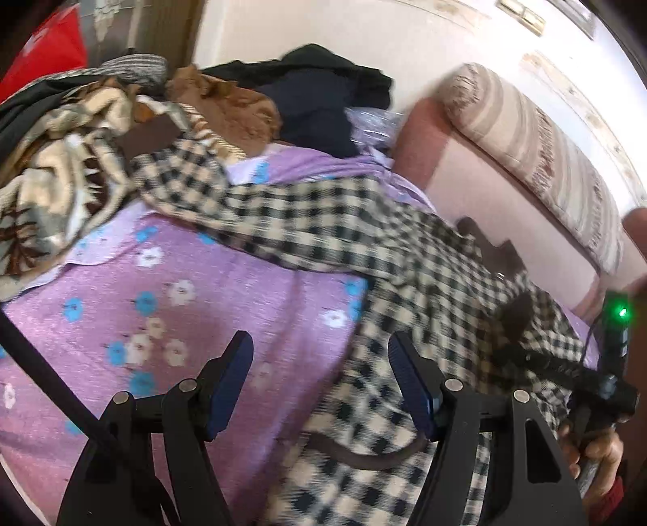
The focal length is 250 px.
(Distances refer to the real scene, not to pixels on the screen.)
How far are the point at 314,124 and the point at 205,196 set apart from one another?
0.261m

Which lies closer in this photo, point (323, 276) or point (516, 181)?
point (323, 276)

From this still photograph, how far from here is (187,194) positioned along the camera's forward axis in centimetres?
23.7

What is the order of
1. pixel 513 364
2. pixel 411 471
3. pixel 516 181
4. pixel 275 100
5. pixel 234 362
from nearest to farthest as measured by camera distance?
pixel 234 362, pixel 411 471, pixel 513 364, pixel 275 100, pixel 516 181

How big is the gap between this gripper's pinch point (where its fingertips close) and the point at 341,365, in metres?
0.086

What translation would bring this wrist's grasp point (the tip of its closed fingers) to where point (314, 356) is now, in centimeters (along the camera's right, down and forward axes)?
(-0.5, 3.6, 6.8)

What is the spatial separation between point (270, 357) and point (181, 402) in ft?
0.414

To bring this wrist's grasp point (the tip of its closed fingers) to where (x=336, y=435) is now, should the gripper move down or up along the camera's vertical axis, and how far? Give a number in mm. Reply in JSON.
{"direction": "down", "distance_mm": 75}

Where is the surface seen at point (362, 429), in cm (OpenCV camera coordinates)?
(3.0, 11.8, 15.7)

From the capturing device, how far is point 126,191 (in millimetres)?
213

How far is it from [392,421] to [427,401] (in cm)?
12.9

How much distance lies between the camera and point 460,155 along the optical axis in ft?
1.433

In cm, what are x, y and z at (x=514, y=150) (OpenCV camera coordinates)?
(41.3, -25.6, 36.6)

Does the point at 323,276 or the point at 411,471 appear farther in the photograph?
the point at 323,276

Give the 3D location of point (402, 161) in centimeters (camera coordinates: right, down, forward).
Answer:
(18.2, -24.3, 50.0)

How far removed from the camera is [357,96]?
0.544m

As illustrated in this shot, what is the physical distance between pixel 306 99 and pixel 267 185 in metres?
0.230

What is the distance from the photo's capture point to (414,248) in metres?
0.325

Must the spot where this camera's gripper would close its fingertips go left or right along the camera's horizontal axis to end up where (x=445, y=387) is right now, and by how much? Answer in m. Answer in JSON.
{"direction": "right", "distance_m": 0.042}

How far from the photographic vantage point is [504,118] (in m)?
0.352

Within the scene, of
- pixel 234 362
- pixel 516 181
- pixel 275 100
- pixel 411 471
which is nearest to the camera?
pixel 234 362

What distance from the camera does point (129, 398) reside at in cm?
5.9

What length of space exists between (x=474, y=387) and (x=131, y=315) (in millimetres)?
342

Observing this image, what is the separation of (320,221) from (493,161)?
1.480ft

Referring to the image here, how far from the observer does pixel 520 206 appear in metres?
0.429

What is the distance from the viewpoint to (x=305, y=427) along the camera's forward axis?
0.143m

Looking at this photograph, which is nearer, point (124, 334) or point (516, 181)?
point (124, 334)
